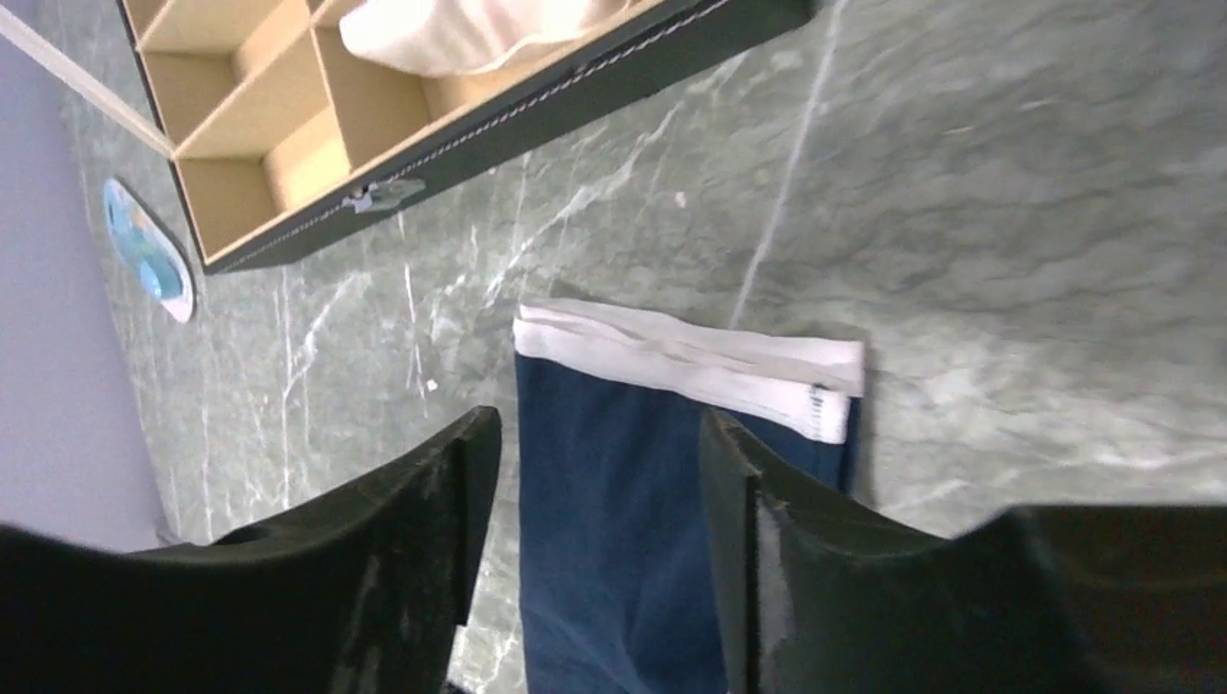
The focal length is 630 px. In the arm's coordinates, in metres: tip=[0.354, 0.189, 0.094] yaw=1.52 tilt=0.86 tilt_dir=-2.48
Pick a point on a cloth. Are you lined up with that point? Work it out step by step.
Cloth: pixel (624, 372)
Spot straight below the gripper: (750, 353)
Error right in the image ≈ -0.049 m
Error up in the image ≈ -0.015 m
Image right, in the arm's axes = (cos(yaw), sin(yaw)) = (cos(1.52), sin(1.52)) = (0.051, 0.999)
Image up, in the arm's axes = (-sin(yaw), cos(yaw)) = (-0.999, 0.051)
Move = error right * image right + error up * image up = -0.049 * (0.051, 0.999) + (-0.015) * (-0.999, 0.051) = (0.012, -0.050) m
New position = tip + move = (0.354, 0.189) + (0.012, -0.050) = (0.366, 0.139) m
Length of the move = sqrt(0.012^2 + (-0.050)^2) = 0.051 m
Lined up (within 0.02 m)? 0.051 >= 0.02, so no
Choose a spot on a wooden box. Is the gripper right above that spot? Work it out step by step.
Wooden box: pixel (321, 138)
Spot straight below the gripper: (750, 353)
Error right in the image ≈ -0.242 m
Error up in the image ≈ 0.079 m
Image right, in the arm's axes = (cos(yaw), sin(yaw)) = (cos(1.52), sin(1.52)) = (0.051, 0.999)
Image up, in the arm's axes = (-sin(yaw), cos(yaw)) = (-0.999, 0.051)
Move = error right * image right + error up * image up = -0.242 * (0.051, 0.999) + 0.079 * (-0.999, 0.051) = (-0.091, -0.238) m
New position = tip + move = (0.354, 0.189) + (-0.091, -0.238) = (0.263, -0.049) m
Length of the move = sqrt((-0.091)^2 + (-0.238)^2) = 0.255 m
Lined up (within 0.02 m)? 0.255 >= 0.02, so no
